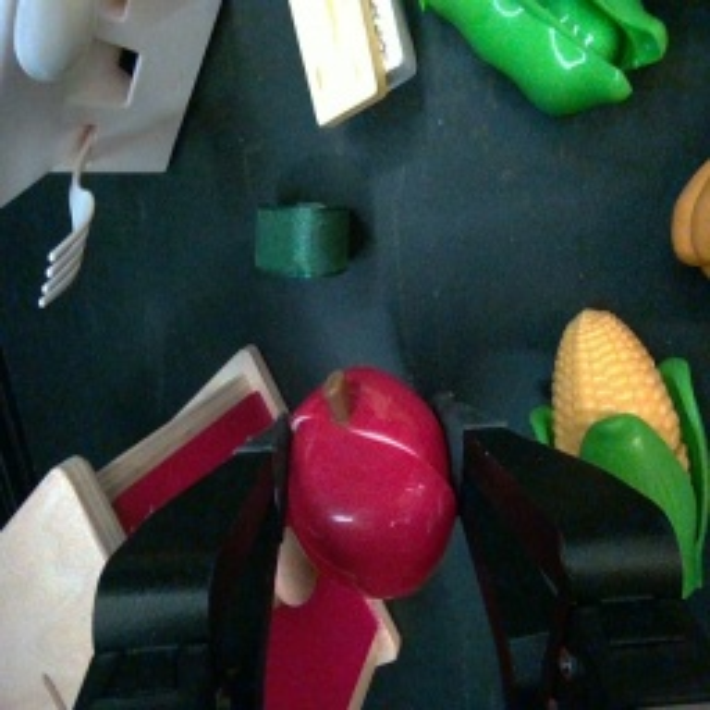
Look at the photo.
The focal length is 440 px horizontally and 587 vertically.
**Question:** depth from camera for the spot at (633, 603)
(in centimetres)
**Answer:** The spot at (633, 603) sits about 7.2 cm away.

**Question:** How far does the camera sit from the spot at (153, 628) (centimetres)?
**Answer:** About 6.9 cm from the camera.

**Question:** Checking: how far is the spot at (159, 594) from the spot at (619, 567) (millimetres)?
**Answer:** Around 76 mm.

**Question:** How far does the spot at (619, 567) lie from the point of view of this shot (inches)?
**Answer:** Depth: 2.8 in.

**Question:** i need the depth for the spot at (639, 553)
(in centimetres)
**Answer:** It's roughly 7.2 cm from the lens.

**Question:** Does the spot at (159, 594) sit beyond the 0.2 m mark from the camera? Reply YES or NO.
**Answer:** NO.

